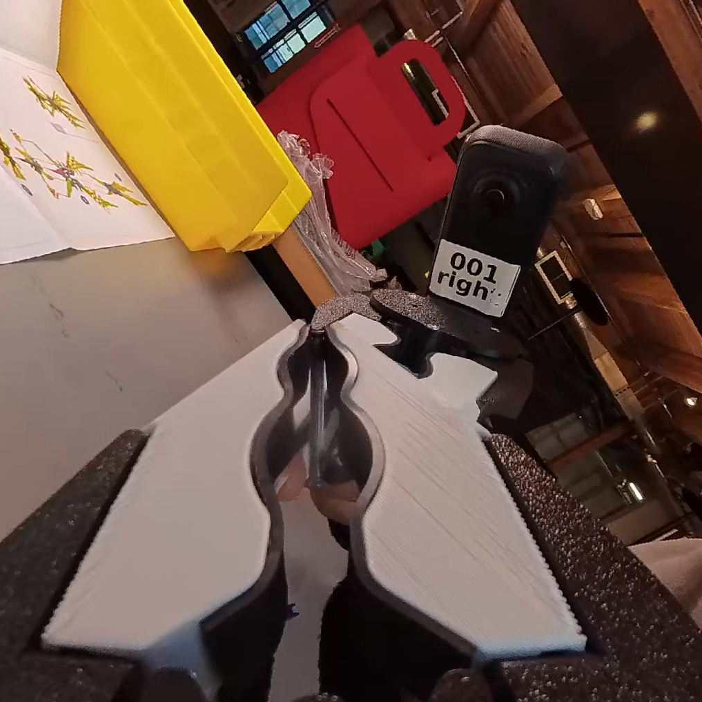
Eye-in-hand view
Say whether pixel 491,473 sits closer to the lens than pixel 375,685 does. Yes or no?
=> yes
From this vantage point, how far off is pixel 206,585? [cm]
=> The camera is 6.8 centimetres from pixel 206,585.
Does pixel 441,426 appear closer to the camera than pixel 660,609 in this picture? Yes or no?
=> no
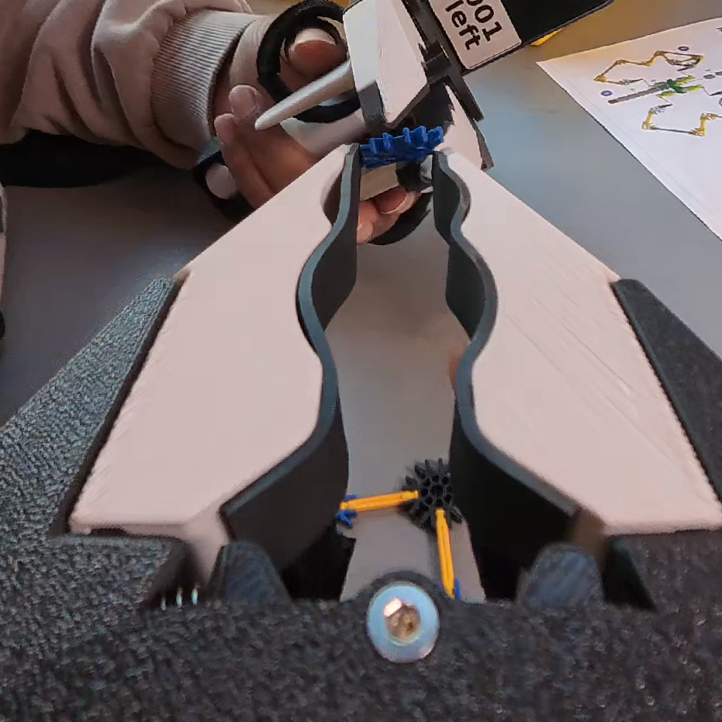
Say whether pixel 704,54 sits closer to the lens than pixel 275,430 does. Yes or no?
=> no
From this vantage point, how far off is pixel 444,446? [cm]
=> The camera is 22.5 centimetres from pixel 444,446.
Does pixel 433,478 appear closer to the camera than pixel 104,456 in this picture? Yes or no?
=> no
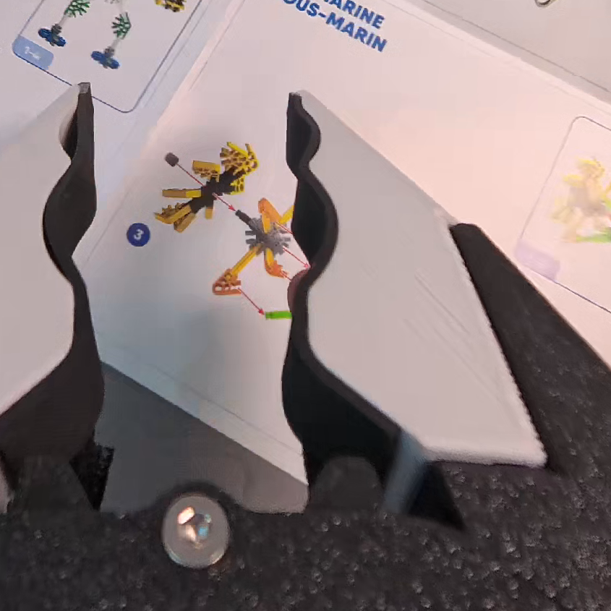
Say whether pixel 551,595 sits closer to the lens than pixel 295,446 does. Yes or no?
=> yes
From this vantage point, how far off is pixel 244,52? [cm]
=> The camera is 17.2 centimetres from pixel 244,52.
